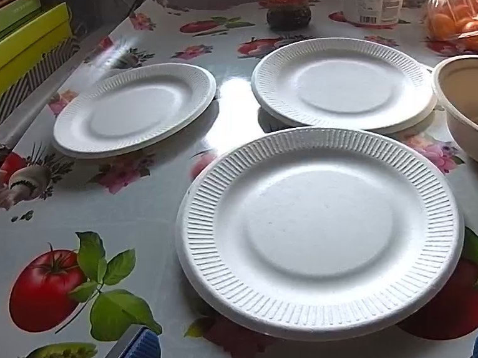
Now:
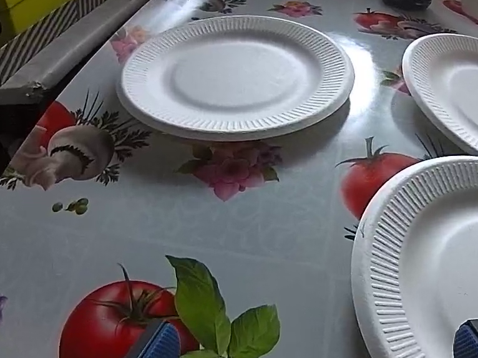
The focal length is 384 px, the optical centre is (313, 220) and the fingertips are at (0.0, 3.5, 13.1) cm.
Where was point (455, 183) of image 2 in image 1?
[275, 149]
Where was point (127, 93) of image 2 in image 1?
[57, 138]
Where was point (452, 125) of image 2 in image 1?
[286, 110]
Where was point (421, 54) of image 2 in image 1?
[271, 63]
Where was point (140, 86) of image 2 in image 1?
[66, 132]
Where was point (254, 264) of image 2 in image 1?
[125, 227]
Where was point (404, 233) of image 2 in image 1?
[223, 190]
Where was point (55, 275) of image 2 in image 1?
[10, 258]
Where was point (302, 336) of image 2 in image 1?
[147, 263]
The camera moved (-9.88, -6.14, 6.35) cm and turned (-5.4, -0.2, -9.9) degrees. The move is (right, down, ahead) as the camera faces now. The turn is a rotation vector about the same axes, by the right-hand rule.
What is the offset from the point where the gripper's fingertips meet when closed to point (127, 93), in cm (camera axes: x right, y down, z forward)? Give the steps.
Same point in image 1: (57, 138)
Lens distortion: too large to triangulate
Depth ≈ 22.6 cm
Right of the camera ≈ -12.5 cm
Down from the camera ≈ -8.5 cm
From the fingertips = (right, down, depth) − fingertips = (-12.5, -8.5, 22.6) − (0.0, 3.5, 13.1) = (-12.5, -12.0, 9.5) cm
Between the fingers? no
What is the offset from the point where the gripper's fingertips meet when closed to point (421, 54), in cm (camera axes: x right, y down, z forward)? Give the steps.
Same point in image 1: (271, 63)
Lens distortion: too large to triangulate
Depth ≈ 28.3 cm
Right of the camera ≈ 8.8 cm
Down from the camera ≈ -13.5 cm
From the fingertips = (right, down, depth) − fingertips = (8.8, -13.5, 28.3) − (0.0, 3.5, 13.1) = (8.8, -17.0, 15.2) cm
Between the fingers? no
